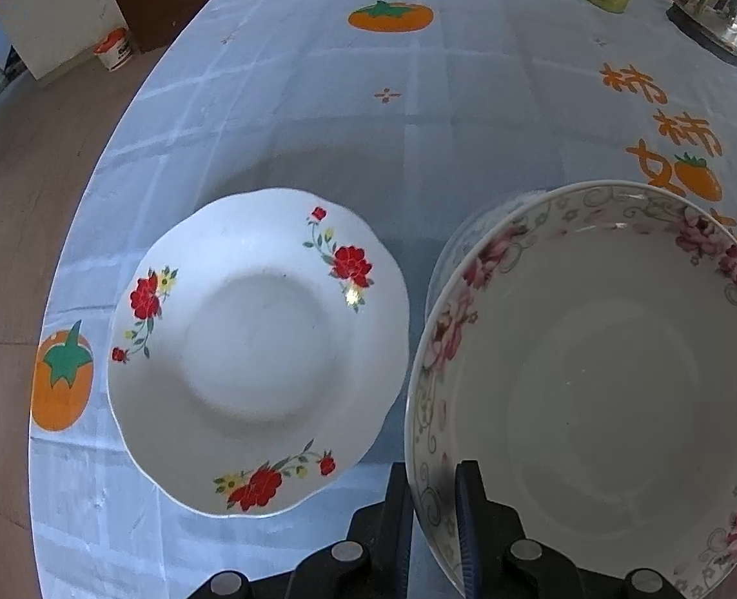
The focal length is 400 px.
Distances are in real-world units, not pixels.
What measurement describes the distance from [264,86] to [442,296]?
1.024 ft

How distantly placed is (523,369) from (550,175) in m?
0.184

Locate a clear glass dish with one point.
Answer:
(478,221)

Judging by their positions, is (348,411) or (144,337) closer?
(348,411)

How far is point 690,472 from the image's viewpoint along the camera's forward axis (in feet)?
0.390

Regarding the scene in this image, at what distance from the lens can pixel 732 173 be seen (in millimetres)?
252

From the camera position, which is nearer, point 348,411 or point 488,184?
point 348,411

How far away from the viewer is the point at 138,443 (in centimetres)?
18.1

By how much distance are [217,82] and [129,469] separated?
13.56 inches

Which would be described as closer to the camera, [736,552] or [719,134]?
[736,552]

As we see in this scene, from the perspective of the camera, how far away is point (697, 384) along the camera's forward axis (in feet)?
0.411

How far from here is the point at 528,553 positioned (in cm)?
6.2

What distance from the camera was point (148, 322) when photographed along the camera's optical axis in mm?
216

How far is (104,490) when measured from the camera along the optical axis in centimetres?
20.0

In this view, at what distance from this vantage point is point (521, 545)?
0.066m

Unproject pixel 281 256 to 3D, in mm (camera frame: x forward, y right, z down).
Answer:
(233, -52, -27)

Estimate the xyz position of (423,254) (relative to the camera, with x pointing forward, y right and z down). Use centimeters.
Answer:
(23.5, 3.2, -2.7)

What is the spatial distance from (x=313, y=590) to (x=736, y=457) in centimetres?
18.4
